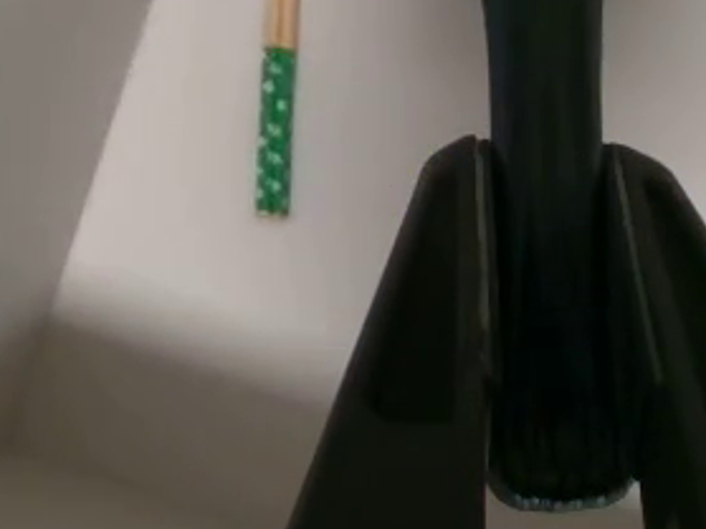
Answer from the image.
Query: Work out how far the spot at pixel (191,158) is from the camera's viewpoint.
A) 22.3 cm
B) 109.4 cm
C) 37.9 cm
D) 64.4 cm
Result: C)
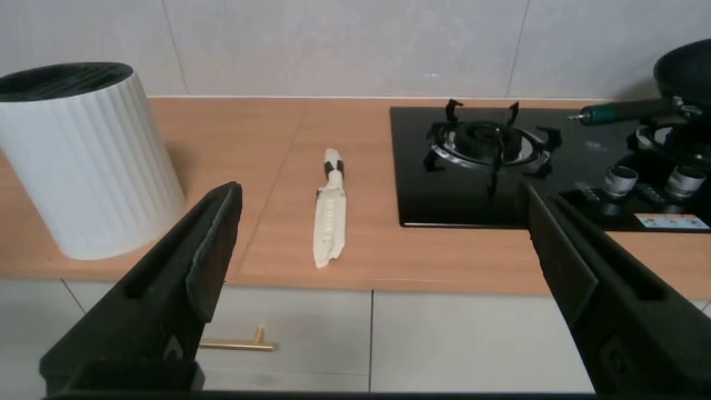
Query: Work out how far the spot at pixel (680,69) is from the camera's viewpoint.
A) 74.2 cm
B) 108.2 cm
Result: A)
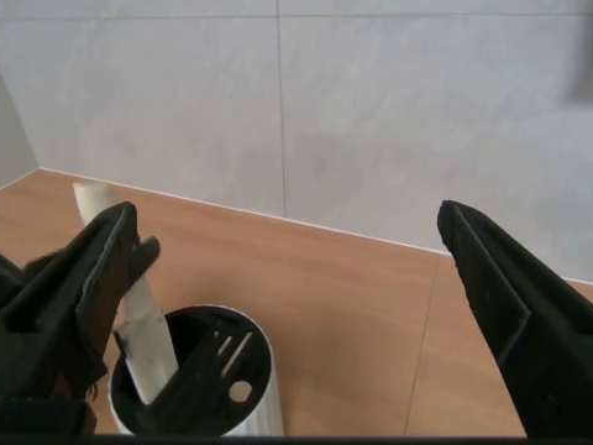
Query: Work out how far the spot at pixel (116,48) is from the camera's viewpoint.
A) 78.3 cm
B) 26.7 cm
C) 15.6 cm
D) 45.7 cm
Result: A)
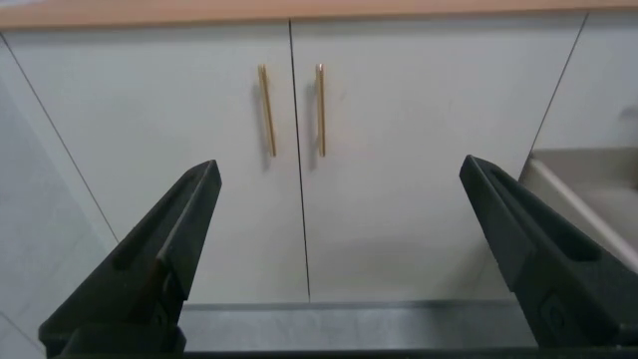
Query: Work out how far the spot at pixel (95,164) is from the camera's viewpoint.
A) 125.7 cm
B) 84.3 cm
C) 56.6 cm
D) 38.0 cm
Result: C)
